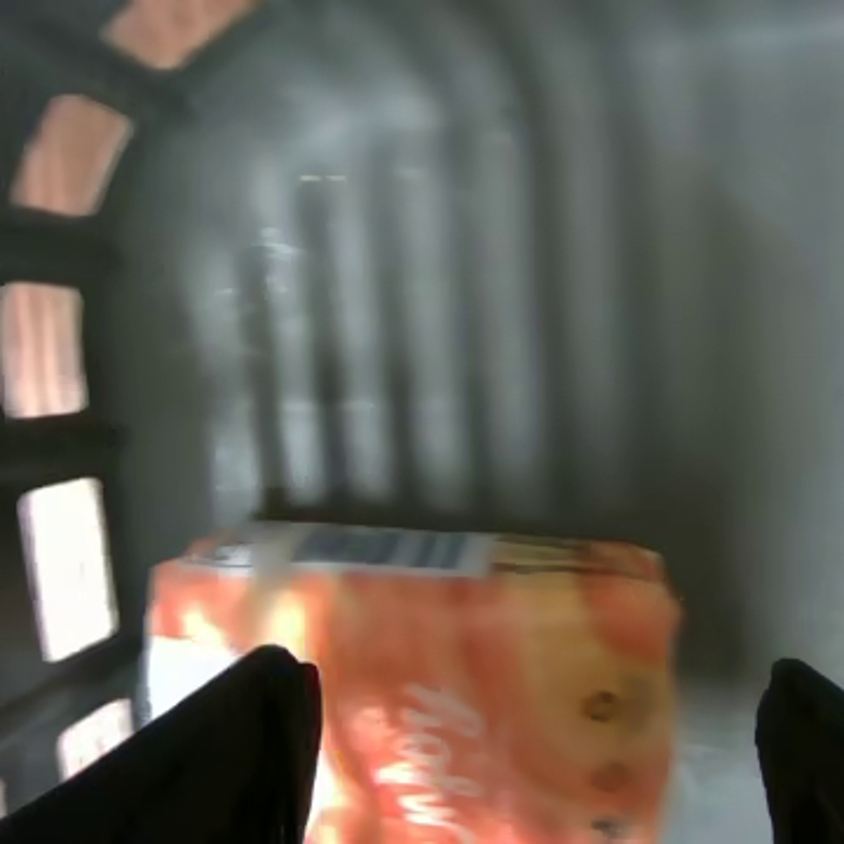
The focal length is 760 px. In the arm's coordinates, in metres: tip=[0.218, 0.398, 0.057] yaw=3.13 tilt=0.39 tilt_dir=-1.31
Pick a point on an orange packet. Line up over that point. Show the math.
Orange packet: at (460, 681)
Spot straight below the gripper: (530, 675)
Gap right in the image ~ -0.009 m
Gap up in the image ~ -0.001 m
Image right, in the arm's axes = (cos(yaw), sin(yaw)) = (cos(3.13), sin(3.13)) = (-1.000, 0.012)
Image up, in the arm's axes = (-sin(yaw), cos(yaw)) = (-0.012, -1.000)
Move = gap right * image right + gap up * image up = -0.009 * (-1.000, 0.012) + (-0.001) * (-0.012, -1.000) = (0.009, 0.001) m
Goal = tip + move = (0.218, 0.398) + (0.009, 0.001) = (0.227, 0.399) m
Distance to move = sqrt(0.009**2 + 0.001**2) = 0.009 m
Lined up to begin with (within 0.02 m)? 0.009 < 0.02, so yes
